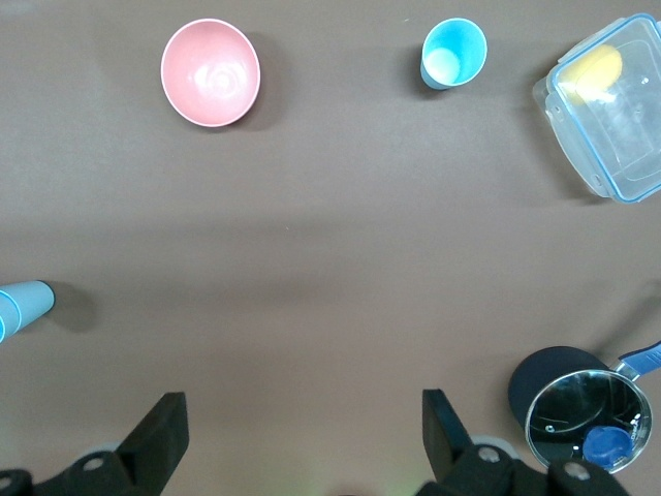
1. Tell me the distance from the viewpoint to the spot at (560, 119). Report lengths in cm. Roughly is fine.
Roughly 51 centimeters.
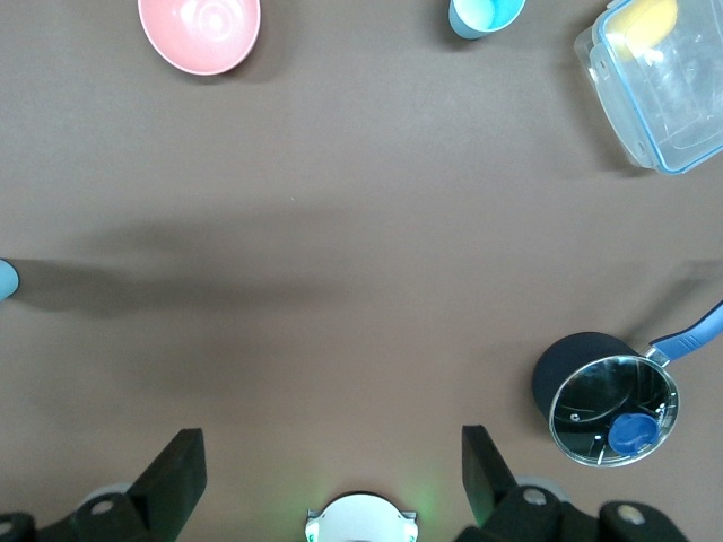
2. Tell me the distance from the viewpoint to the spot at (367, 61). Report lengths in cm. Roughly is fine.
Roughly 54 centimeters.
